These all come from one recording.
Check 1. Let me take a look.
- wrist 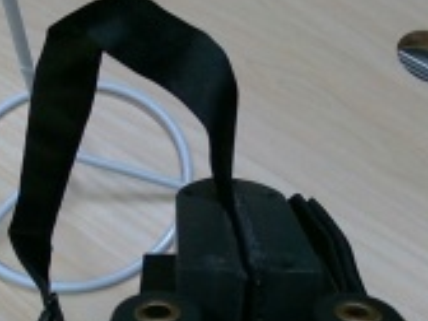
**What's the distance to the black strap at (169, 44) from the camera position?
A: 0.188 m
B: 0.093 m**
B

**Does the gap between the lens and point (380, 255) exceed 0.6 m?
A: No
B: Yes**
A

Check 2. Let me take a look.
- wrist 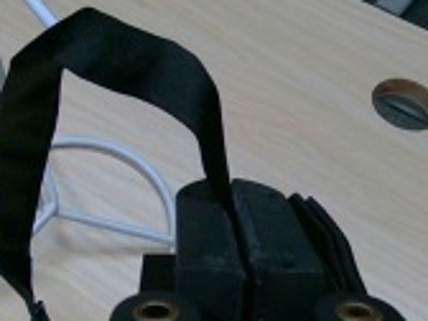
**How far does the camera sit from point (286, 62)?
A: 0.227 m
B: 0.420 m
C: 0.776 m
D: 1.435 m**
B

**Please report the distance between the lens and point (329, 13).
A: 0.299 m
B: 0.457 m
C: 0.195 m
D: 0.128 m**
B

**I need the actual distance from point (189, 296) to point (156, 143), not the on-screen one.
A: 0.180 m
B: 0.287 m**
B

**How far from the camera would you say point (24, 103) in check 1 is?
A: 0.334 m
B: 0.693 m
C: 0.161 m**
A

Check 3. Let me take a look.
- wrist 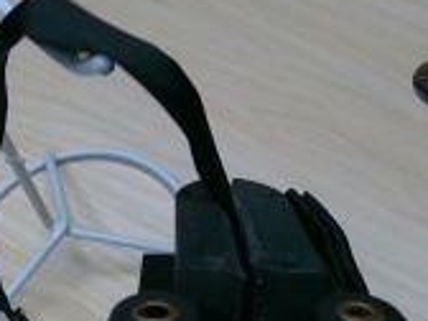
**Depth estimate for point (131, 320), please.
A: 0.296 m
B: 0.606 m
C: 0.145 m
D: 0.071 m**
D

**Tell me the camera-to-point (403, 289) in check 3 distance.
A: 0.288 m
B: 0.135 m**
A

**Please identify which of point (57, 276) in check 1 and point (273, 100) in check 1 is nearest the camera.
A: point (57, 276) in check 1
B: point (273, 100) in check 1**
A

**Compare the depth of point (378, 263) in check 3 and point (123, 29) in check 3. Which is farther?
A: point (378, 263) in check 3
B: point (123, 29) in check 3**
B

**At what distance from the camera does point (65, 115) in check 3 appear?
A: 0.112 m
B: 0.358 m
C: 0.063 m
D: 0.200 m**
B

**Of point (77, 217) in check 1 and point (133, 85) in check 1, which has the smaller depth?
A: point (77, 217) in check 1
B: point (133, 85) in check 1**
A

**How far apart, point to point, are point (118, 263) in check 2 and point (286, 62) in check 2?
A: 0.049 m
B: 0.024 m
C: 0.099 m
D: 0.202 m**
D

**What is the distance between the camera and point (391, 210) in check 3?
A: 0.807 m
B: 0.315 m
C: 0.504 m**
B

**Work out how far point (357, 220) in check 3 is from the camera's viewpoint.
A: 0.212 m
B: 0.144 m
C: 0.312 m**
C

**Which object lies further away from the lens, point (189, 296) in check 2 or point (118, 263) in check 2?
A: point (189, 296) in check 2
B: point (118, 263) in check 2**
B

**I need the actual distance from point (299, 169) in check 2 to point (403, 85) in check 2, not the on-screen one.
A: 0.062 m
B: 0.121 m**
B

